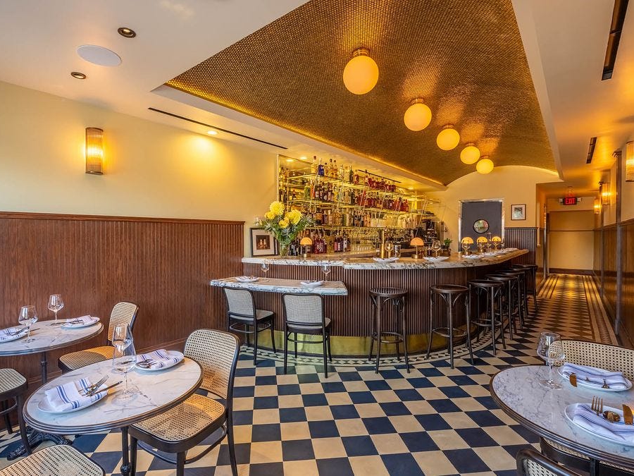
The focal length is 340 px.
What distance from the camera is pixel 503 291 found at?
5713mm

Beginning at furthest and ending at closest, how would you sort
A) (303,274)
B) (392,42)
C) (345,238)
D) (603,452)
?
(345,238), (303,274), (392,42), (603,452)

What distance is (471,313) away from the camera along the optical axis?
5.20 m

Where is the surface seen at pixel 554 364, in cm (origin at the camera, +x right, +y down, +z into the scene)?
(113, 61, 172)

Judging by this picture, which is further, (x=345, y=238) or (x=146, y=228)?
(x=345, y=238)

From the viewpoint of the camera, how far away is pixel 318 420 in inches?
112

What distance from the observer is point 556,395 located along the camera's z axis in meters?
1.65

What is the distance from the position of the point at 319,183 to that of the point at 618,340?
524cm

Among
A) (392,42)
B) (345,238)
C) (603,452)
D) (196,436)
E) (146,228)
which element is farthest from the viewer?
(345,238)

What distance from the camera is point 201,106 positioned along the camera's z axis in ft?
11.7

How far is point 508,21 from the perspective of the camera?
304 centimetres

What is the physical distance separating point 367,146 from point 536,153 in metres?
4.35

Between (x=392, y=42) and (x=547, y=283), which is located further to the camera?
(x=547, y=283)

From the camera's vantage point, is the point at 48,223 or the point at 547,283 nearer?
the point at 48,223

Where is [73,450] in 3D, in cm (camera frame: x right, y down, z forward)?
(-121, 106, 159)

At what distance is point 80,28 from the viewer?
211 cm

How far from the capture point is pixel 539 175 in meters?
9.43

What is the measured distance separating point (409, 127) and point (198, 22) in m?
2.71

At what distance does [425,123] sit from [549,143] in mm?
4267

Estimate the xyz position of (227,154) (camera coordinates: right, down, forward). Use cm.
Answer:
(-133, -122, 484)

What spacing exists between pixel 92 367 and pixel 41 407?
50cm

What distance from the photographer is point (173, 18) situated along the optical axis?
207cm

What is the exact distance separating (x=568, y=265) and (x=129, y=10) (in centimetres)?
1706
